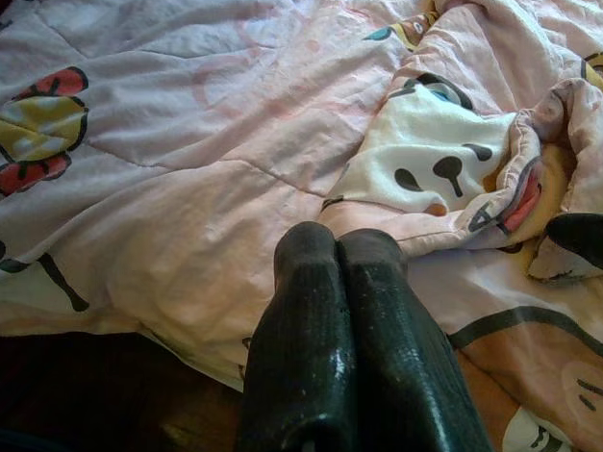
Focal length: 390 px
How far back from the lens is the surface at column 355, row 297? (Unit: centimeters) 6.6 cm.
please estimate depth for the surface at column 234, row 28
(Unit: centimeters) 36.6 cm.
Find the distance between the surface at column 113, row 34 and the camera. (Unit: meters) 0.340 m.
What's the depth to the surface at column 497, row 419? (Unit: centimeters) 25.1 cm.
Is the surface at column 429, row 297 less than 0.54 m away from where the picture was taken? Yes.
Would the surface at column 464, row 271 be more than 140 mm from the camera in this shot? Yes.
